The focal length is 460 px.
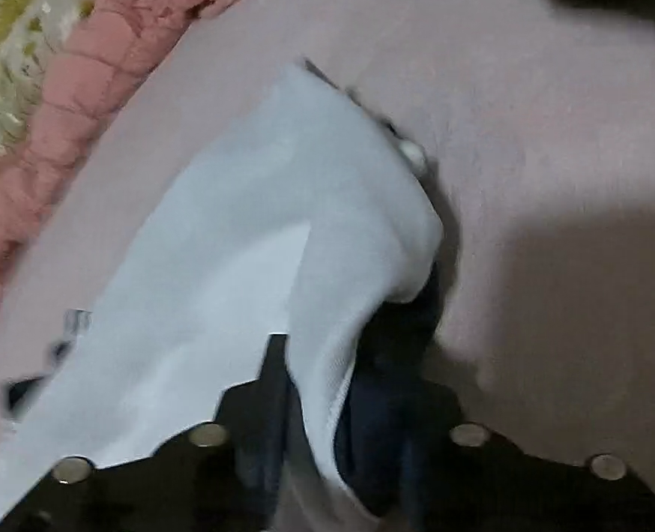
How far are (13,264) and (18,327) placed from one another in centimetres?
41.5

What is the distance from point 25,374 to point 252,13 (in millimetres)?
495

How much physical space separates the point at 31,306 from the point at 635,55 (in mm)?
681

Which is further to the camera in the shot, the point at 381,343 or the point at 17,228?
the point at 17,228

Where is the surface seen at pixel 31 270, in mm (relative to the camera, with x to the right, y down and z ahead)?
(-503, 18, 671)

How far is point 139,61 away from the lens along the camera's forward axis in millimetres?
766

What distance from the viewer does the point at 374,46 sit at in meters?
0.25

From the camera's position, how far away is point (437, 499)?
0.07 metres

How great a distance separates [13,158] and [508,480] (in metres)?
1.18

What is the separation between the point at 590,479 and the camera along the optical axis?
0.06m

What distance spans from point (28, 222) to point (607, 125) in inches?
39.19

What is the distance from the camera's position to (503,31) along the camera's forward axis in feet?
0.56

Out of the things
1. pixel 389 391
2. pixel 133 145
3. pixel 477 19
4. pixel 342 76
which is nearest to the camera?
pixel 389 391

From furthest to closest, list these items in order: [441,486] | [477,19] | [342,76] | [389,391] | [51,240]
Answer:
[51,240], [342,76], [477,19], [389,391], [441,486]

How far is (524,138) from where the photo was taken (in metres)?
0.14

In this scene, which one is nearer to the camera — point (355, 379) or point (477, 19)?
point (355, 379)

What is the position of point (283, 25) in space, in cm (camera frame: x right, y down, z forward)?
(-4.1, -21.9, 38.2)

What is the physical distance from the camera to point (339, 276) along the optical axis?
11.6 centimetres

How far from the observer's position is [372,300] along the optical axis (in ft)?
0.35

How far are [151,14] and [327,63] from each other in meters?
0.68

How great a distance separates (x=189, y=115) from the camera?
43.1 cm

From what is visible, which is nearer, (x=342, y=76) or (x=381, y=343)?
(x=381, y=343)

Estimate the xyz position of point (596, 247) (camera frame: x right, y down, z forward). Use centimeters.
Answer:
(6.9, -0.4, 10.4)
